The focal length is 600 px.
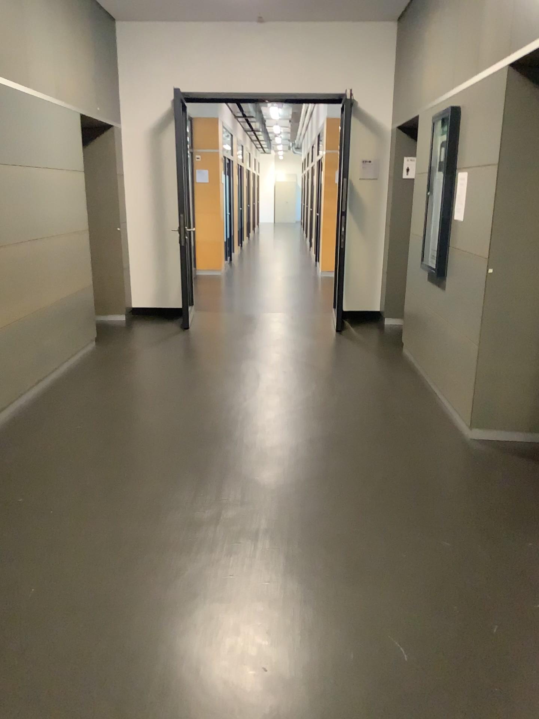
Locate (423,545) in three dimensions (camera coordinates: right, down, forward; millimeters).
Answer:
(652, 797, 2541)

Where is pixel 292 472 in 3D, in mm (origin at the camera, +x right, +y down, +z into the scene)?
(114, 611, 3191)

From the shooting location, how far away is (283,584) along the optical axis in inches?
89.9

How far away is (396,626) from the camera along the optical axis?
2066mm

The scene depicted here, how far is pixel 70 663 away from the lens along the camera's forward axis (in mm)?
1896

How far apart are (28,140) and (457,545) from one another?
12.2 ft

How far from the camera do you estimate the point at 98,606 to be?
2148 mm

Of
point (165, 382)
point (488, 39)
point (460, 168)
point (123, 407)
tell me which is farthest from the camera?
point (165, 382)

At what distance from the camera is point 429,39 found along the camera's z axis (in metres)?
4.61

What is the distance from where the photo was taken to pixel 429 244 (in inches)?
176

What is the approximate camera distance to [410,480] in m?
3.11

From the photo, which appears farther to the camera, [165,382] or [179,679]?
[165,382]

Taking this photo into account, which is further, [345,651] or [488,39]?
[488,39]

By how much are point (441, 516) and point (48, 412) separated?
2626mm

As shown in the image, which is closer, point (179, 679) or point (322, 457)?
point (179, 679)

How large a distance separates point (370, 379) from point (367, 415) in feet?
2.59

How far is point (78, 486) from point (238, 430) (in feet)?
3.55

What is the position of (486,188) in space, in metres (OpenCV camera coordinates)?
(1.21, -0.95, 3.37)

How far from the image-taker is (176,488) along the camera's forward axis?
2.99m

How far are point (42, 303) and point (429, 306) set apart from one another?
2.88 m

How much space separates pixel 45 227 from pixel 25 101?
2.83 ft

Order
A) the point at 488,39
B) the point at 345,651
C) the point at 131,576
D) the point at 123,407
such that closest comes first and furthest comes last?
the point at 345,651, the point at 131,576, the point at 488,39, the point at 123,407

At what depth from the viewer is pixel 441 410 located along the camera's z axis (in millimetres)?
4078
